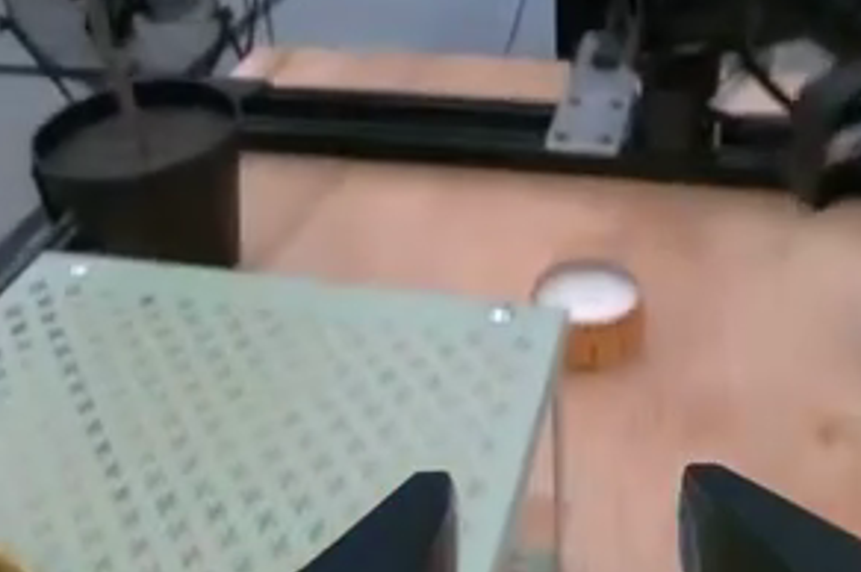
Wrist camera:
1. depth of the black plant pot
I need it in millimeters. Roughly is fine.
524 millimetres, roughly.
